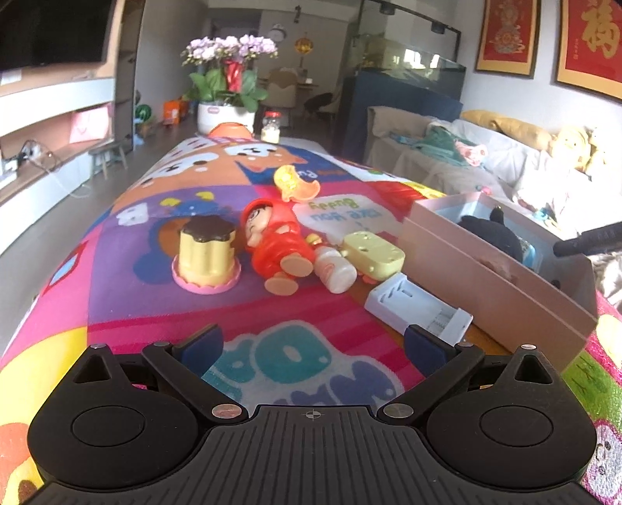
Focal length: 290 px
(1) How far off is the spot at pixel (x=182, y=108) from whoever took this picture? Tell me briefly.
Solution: Roughly 3466 millimetres from the viewpoint.
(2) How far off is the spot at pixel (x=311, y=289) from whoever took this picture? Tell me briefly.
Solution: Roughly 225 millimetres from the viewpoint.
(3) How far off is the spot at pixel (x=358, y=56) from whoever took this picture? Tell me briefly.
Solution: Roughly 2122 millimetres from the viewpoint.
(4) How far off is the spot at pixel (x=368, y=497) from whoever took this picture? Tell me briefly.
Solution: Roughly 36 millimetres from the viewpoint.
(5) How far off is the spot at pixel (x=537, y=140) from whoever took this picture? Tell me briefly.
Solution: Roughly 1141 millimetres from the viewpoint.
